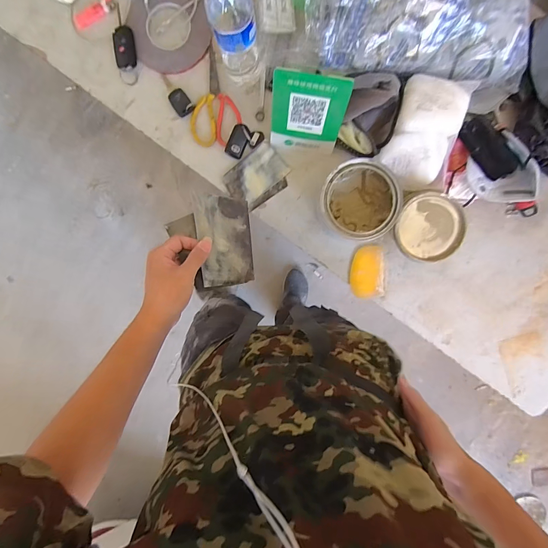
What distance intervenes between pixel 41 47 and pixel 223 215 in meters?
0.509

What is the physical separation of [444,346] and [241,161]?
1.708ft

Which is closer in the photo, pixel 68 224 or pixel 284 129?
pixel 284 129

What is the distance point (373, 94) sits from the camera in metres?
0.527

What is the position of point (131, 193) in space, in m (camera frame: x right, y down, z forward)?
(-0.581, -0.328, 1.315)

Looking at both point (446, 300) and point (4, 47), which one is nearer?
point (446, 300)

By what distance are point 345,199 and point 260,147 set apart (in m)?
0.183

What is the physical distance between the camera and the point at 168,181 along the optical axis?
51.71 inches

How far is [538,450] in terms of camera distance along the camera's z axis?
134.3 cm

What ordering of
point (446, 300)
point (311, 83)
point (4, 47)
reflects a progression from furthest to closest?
point (4, 47) → point (446, 300) → point (311, 83)

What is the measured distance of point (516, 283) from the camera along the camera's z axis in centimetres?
60.6

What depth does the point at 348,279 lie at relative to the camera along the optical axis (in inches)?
24.27

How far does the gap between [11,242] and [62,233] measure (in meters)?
0.193

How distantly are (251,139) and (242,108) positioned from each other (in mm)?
56

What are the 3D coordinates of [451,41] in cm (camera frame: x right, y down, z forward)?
(26.2, -34.4, 47.7)

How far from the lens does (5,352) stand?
1.326 metres

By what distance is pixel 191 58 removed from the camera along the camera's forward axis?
0.590m

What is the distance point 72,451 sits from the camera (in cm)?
33.3

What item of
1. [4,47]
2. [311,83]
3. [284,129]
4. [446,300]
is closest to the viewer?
[311,83]

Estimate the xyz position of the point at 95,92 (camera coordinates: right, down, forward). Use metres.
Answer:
(-0.325, -0.330, 0.588)

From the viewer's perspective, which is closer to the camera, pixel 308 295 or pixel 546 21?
pixel 546 21

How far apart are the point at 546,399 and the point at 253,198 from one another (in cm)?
67.8

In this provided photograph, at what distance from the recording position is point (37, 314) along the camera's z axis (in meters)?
1.323
